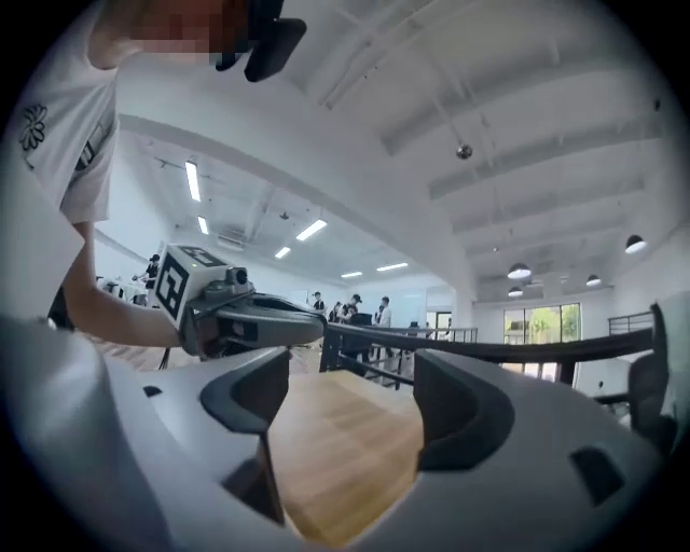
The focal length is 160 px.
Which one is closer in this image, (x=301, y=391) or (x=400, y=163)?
(x=301, y=391)

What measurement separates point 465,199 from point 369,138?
2437 millimetres

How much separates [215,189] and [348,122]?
363.2 centimetres

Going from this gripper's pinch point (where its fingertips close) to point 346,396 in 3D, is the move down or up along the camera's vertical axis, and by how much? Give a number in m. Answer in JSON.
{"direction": "down", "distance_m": 0.533}

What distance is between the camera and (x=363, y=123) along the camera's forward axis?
1878 millimetres

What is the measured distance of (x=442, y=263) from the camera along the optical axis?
336.2 cm

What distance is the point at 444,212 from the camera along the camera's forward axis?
3.507 m

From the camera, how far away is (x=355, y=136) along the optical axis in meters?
1.816

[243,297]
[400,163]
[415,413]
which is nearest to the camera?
[243,297]

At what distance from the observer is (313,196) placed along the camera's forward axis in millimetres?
1518

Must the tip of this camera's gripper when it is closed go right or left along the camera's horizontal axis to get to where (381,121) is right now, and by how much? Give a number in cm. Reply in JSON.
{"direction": "right", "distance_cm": 43.3}

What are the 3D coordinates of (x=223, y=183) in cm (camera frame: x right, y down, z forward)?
(-296.9, -202.5, 297.3)

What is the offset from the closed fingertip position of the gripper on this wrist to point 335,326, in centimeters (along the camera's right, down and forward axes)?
(-13.1, 45.7, 133.8)

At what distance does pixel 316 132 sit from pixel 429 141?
1.754m

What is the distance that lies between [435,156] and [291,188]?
243.3cm

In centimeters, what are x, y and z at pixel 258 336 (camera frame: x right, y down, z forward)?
(-7.8, 5.6, 12.1)

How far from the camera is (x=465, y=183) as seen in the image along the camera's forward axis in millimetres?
2494

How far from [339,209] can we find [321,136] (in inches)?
34.35

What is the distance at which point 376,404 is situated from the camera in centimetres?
58.6

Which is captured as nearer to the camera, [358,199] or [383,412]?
[383,412]

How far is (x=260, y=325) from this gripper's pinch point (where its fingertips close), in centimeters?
7.3

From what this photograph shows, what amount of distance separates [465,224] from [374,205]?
3.198 meters

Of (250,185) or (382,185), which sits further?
(250,185)

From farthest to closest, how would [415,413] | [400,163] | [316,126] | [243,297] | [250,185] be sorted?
[250,185] → [400,163] → [316,126] → [415,413] → [243,297]

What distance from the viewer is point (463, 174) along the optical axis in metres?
2.431

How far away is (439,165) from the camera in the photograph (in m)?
2.401

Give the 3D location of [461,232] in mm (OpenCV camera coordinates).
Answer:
(2918, -1005, 3762)
